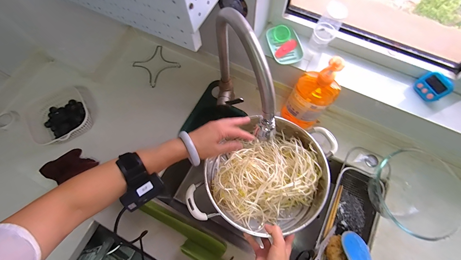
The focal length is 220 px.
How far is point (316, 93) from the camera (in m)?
0.547
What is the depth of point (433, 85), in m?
0.537
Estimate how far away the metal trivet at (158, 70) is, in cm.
80.0
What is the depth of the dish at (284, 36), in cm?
62.1
